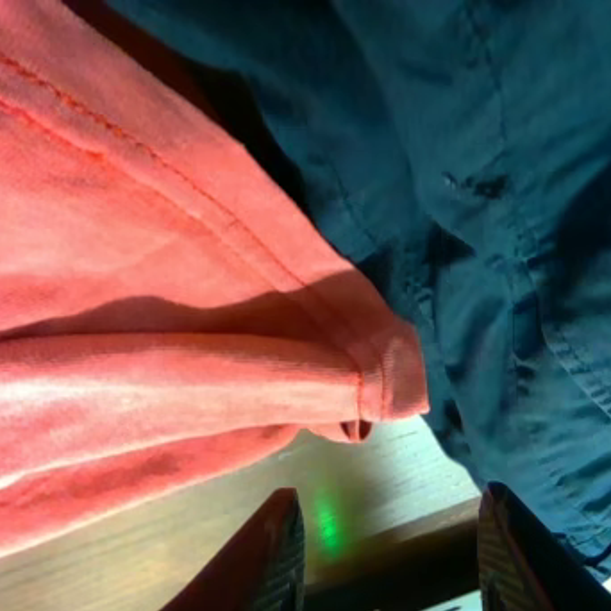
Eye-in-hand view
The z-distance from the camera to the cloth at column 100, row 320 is 0.143 metres.
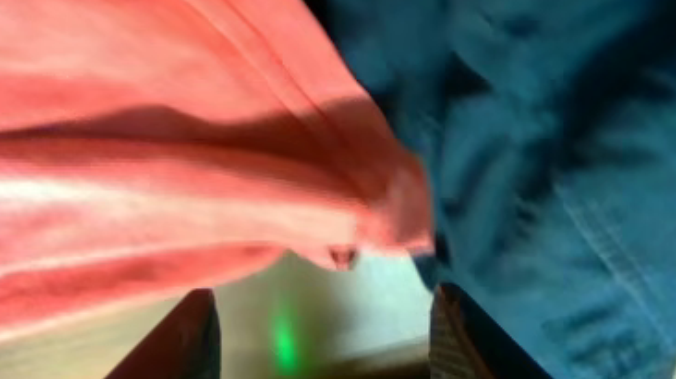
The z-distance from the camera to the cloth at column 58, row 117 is 0.141 metres.
